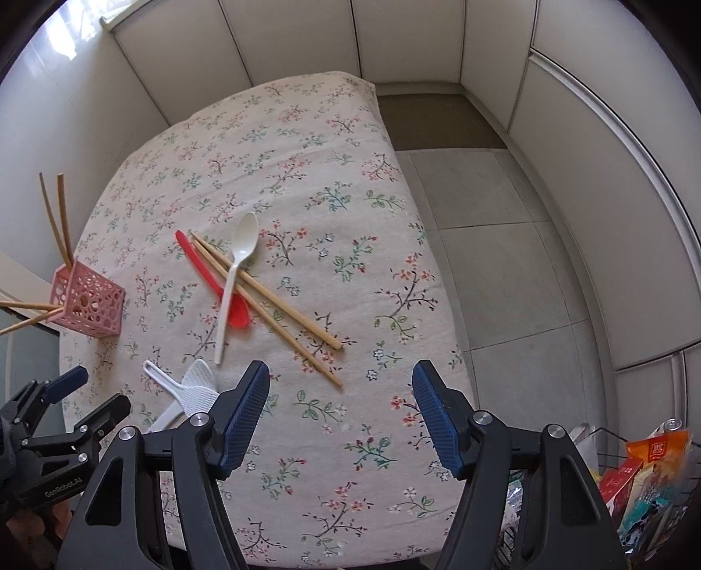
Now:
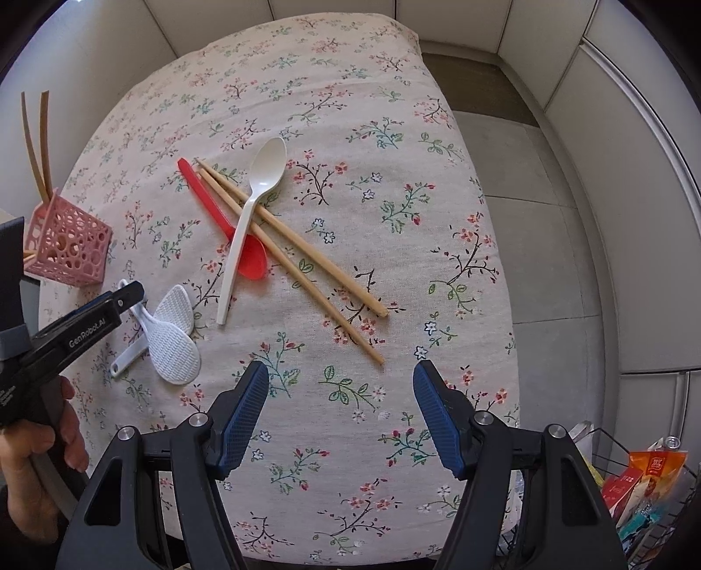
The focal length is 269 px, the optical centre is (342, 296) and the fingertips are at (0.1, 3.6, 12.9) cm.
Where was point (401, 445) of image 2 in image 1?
[364, 452]
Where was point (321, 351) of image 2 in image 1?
[294, 379]
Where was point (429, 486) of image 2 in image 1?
[394, 488]
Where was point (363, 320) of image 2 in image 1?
[324, 353]
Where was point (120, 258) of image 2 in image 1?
[134, 314]
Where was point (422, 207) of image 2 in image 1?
[366, 257]
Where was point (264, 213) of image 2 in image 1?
[245, 276]
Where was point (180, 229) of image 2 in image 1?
[182, 290]
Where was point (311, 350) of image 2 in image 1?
[286, 379]
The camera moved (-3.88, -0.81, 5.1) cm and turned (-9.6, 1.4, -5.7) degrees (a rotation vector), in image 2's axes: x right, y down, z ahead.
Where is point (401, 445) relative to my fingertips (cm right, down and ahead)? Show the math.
Match in image 1: (364, 452)
Lens distortion: too large to triangulate
Depth ≈ 16.3 cm
Right of the camera ≈ 4.1 cm
Down from the camera ≈ 10.4 cm
From the fingertips = (right, down, depth) - fingertips = (4.1, 10.4, 16.3) - (0.1, 3.6, 12.9) = (4.0, 6.8, 3.4) cm
Is that point where the fingertips would close? no
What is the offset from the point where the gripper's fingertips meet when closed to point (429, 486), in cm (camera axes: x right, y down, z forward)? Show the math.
Match in image 1: (394, 488)
Lens distortion: too large to triangulate
Depth ≈ 15.3 cm
Right of the camera ≈ 6.3 cm
Down from the camera ≈ 13.8 cm
From the fingertips = (right, down, depth) - fingertips = (6.3, 13.8, 15.3) - (0.1, 3.6, 12.9) = (6.2, 10.2, 2.4) cm
Is that point where the fingertips would close? no
